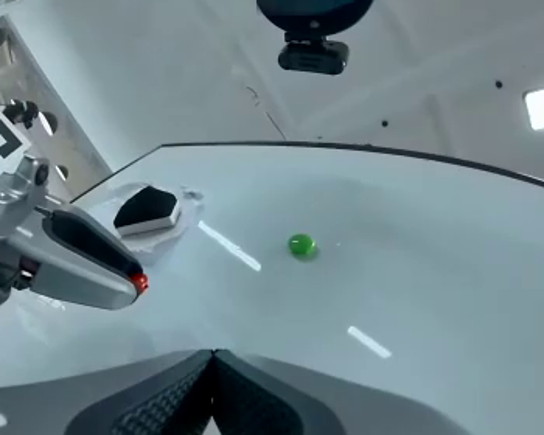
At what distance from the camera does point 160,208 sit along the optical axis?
34.6 cm

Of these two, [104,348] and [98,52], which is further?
[98,52]

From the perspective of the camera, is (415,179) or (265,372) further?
(415,179)

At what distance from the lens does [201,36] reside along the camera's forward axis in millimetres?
2320

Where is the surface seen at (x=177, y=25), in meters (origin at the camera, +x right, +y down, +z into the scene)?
(-1.003, -2.375, 2.282)

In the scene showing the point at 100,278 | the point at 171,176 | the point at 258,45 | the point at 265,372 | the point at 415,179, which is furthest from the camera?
the point at 258,45

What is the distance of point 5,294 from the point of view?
0.099m

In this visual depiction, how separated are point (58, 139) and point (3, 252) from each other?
5.371m

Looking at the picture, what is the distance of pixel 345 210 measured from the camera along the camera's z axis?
318mm

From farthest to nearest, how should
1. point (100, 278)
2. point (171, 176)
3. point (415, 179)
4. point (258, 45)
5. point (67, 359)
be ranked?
point (258, 45), point (171, 176), point (415, 179), point (67, 359), point (100, 278)

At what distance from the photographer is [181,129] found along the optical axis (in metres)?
3.259

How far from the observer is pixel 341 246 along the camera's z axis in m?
0.268

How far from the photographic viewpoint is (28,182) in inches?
4.41

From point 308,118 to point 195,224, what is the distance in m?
2.546

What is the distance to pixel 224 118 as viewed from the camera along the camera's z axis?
2.905m

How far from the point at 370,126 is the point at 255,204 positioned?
7.658ft

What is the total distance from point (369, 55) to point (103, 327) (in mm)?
2537

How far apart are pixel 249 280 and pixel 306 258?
0.067m

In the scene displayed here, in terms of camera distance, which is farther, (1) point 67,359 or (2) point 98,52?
(2) point 98,52

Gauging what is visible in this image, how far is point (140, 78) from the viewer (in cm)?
297.3

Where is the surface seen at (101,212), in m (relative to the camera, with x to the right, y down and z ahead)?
(-0.354, -0.017, 0.410)

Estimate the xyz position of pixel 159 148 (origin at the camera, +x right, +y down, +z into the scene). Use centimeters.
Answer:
(-41.1, -26.8, 79.5)

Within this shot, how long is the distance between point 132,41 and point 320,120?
275.1 centimetres
